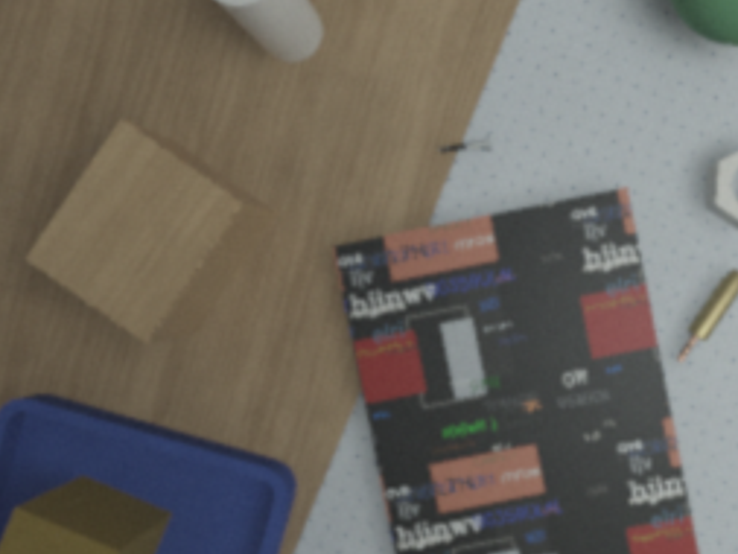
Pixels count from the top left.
Q1. From where this photo was taken, how far away is the plug at x=713, y=310? (in inches) Just the number.
A1. 11.0

Q2. What's the distance to the tray at x=161, y=470 from the camera position? (in inches) Just the number.
A2. 13.2

Q3. How far away does the block at x=150, y=234 sit from the point where this was shot? (in inches) Just the number.
A3. 11.4

Q4. Guess how far point x=13, y=68 is from the lens. (in inches) Just the number.
A4. 13.8

Q5. Is the camera closer to point x=593, y=502 than to point x=1, y=68?
A5. Yes

Q6. Depth estimate for the book at x=523, y=430, please. (in inches) Just the number.
A6. 11.6

Q7. distance from point x=307, y=441 to the book at x=523, y=430? (in inches) Just the number.
A7. 4.0

